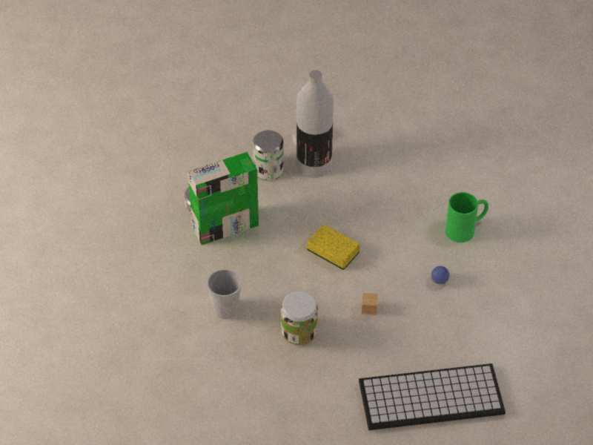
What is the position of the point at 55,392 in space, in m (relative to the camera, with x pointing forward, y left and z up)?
(3.343, 0.528, -0.374)

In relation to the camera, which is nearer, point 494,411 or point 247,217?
point 494,411

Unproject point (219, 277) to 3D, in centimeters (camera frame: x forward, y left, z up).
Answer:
(345.2, 17.4, -12.4)

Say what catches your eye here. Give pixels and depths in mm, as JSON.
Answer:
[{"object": "sponge", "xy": [333, 247], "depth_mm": 3572}, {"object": "can", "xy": [268, 155], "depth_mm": 3677}]

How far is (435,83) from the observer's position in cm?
397.5

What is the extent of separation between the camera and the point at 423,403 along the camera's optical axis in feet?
10.85

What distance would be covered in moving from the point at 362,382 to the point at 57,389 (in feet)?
2.20

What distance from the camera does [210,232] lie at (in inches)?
141.53

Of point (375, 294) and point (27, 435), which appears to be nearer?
point (27, 435)

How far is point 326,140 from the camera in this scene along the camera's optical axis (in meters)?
3.67

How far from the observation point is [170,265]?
11.732 ft

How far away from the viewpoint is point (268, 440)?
3.27 meters

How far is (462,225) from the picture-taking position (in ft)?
11.73

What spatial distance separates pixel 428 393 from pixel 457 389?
0.07 meters

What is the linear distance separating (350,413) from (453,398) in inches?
8.94

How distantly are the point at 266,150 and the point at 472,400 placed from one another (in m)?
0.80

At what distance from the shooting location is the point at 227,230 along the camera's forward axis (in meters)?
3.62
